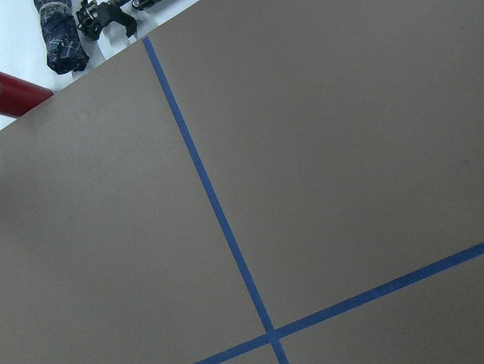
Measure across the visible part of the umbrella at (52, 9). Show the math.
Physical size ≈ 5.2 cm
Edges: (39, 12), (71, 5)
Apparent size = sqrt((71 - 39)^2 + (12 - 5)^2) = 33 px
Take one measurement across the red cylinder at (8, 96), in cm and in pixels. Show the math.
Physical size ≈ 5.9 cm
Edges: (2, 114), (15, 77)
Apparent size = sqrt((15 - 2)^2 + (114 - 77)^2) = 39 px
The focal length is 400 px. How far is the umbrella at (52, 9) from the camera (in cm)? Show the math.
Depth = focal length * physical size / apparent size = 400 * 5.2 / 33 = 63.0 cm
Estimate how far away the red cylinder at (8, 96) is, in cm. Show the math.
Depth = focal length * physical size / apparent size = 400 * 5.9 / 39 = 60.5 cm
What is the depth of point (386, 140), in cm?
42.5
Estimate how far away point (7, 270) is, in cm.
55.6
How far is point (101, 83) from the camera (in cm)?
54.5
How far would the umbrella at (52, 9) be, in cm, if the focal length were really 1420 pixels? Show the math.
Depth = focal length * physical size / apparent size = 1420 * 5.2 / 33 = 223.8 cm
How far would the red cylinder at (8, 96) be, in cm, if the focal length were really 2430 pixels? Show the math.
Depth = focal length * physical size / apparent size = 2430 * 5.9 / 39 = 367.6 cm
